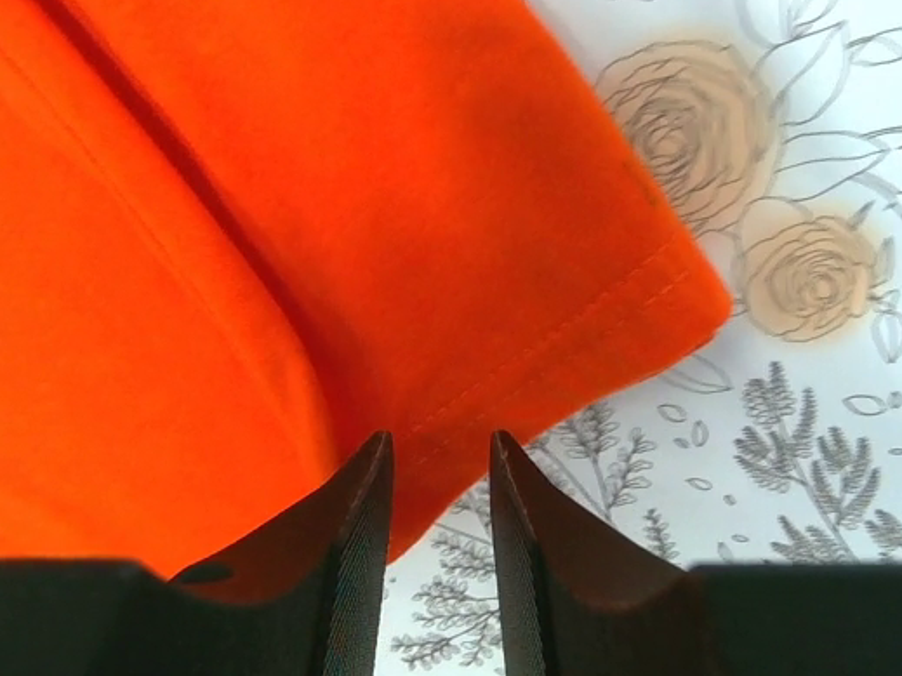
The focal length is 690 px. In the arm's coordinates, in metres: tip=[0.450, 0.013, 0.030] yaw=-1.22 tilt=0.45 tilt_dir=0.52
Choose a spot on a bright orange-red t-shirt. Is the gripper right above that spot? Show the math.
Bright orange-red t-shirt: at (245, 200)
Going straight down, the gripper lands at: (441, 431)
Error right in the picture ≈ -0.041 m
Error up in the picture ≈ 0.050 m
Picture right, in the arm's axes = (cos(yaw), sin(yaw)) = (cos(-1.22), sin(-1.22)) = (0.344, -0.939)
Picture up, in the arm's axes = (-sin(yaw), cos(yaw)) = (0.939, 0.344)
Move = error right × picture right + error up × picture up = -0.041 × (0.344, -0.939) + 0.050 × (0.939, 0.344) = (0.033, 0.056) m
New position = tip + move = (0.450, 0.013) + (0.033, 0.056) = (0.483, 0.069) m
Length of the move = √(0.033² + 0.056²) = 0.065 m
Lined up (within 0.02 m)? 0.065 ≥ 0.02, so no
